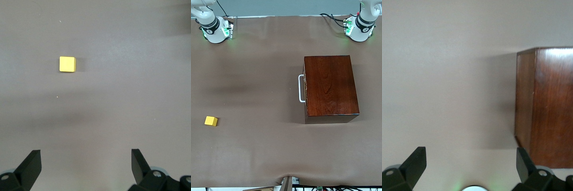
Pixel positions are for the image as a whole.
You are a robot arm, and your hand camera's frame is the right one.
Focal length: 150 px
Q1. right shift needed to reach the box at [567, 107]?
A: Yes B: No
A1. A

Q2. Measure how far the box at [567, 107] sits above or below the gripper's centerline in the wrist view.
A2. up 1.2 cm

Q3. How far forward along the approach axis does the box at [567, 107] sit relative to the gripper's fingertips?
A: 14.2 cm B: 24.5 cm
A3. B

